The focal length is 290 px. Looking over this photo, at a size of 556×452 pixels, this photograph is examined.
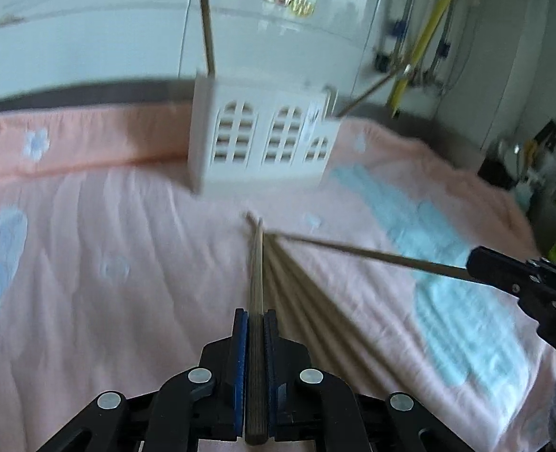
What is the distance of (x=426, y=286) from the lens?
0.303m

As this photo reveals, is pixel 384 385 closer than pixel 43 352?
No

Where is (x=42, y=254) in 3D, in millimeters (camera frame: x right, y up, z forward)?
(-219, -23, 207)

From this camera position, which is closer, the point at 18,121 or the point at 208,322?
the point at 208,322

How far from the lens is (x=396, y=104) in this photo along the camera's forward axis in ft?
1.879

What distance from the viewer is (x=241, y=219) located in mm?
320

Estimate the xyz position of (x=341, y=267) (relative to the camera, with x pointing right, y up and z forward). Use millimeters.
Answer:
(66, -42, 295)

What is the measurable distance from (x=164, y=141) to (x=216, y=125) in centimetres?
12.1

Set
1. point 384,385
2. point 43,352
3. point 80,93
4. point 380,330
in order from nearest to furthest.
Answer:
point 43,352, point 384,385, point 380,330, point 80,93

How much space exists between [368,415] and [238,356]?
44 mm

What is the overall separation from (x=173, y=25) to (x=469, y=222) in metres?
0.587

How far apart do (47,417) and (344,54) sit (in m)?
0.622

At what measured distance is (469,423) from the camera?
6.74 inches

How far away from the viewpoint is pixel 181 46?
34.3 centimetres

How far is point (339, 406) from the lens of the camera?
6.4 centimetres

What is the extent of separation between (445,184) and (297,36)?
1.380ft

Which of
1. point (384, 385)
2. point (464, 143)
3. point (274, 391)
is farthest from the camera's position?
point (464, 143)

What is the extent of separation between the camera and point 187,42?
343mm

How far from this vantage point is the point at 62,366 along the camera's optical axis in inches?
5.55

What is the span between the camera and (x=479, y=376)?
0.701 ft

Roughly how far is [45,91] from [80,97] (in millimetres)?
57

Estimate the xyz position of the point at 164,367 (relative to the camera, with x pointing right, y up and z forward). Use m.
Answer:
(-0.075, -0.094, 0.169)

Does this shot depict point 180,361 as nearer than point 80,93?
Yes
